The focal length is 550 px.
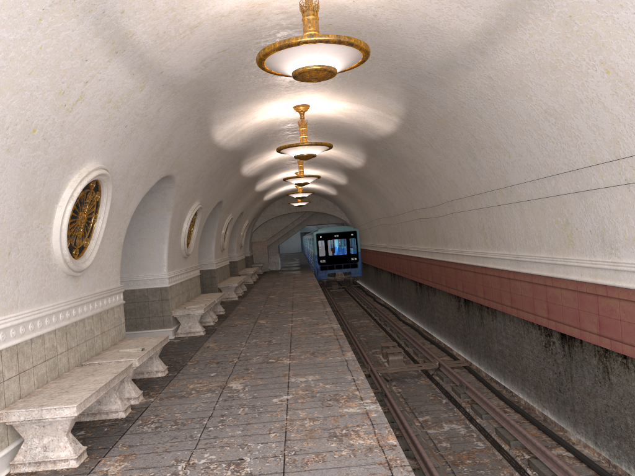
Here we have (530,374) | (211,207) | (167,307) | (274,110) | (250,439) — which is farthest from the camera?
(211,207)

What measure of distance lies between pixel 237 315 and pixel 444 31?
8864 millimetres

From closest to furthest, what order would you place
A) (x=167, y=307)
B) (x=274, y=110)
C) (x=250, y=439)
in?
(x=250, y=439) < (x=274, y=110) < (x=167, y=307)

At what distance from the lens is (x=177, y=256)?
1116 cm

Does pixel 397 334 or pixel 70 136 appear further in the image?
pixel 397 334

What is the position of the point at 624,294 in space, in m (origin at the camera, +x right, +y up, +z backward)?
(2.99, -0.55, -5.36)

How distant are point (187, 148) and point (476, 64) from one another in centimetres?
465

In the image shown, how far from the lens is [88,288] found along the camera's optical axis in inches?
251

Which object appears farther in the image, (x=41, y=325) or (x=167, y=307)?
(x=167, y=307)

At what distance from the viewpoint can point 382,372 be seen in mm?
10308

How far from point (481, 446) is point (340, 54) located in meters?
5.20

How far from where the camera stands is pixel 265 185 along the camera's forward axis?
65.4 ft

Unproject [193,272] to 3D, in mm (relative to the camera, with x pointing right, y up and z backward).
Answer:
(-2880, -797, -12740)

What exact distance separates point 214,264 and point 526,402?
10370 mm

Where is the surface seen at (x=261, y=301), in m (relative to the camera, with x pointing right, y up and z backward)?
(-1.56, -1.78, -15.42)

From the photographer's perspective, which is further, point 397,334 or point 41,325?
point 397,334

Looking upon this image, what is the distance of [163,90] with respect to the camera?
6.10m

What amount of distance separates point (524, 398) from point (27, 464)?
6.70 m

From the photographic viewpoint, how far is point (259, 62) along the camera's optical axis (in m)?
4.78

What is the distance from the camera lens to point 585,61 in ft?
15.0

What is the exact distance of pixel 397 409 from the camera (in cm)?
767

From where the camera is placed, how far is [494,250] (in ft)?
28.7

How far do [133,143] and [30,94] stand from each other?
96.2 inches
